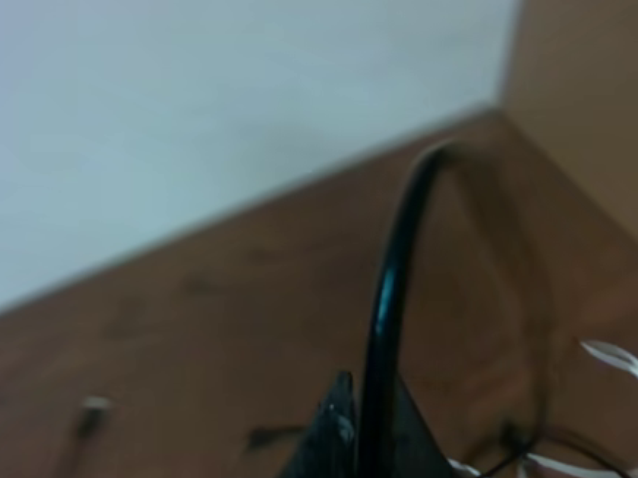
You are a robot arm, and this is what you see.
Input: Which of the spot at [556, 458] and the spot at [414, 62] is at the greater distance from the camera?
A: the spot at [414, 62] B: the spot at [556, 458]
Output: A
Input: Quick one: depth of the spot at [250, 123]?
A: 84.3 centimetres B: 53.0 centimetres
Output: B
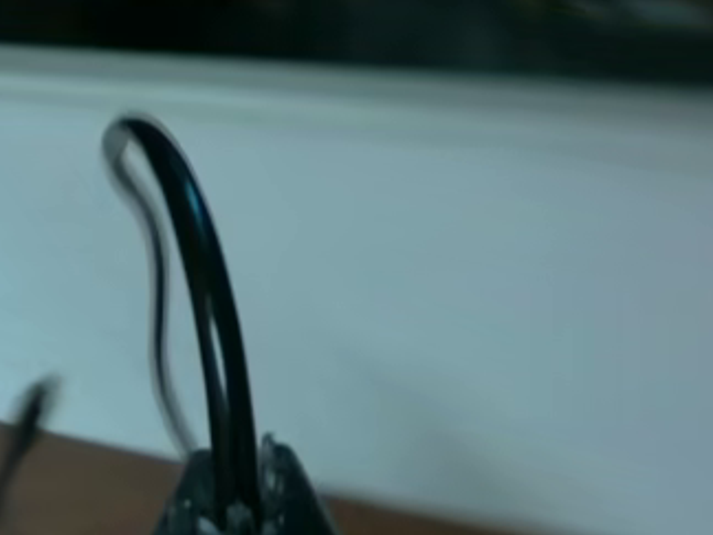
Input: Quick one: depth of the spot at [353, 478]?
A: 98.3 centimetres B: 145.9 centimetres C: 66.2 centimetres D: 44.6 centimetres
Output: C
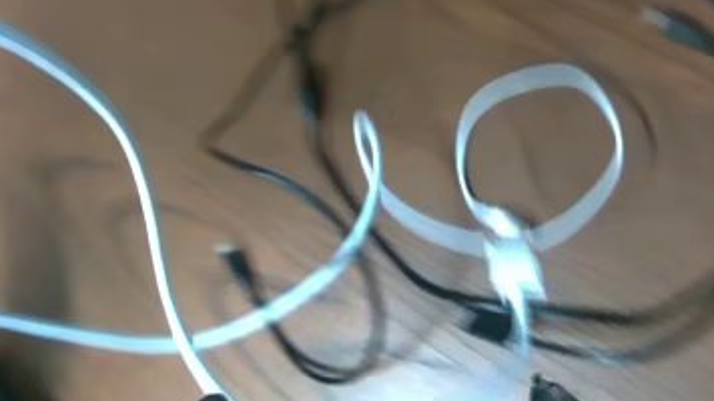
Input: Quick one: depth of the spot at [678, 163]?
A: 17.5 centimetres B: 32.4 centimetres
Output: B
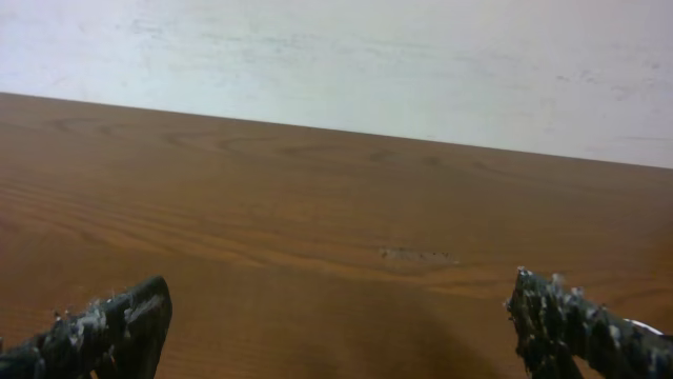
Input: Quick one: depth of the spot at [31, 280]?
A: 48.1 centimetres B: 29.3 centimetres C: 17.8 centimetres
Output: B
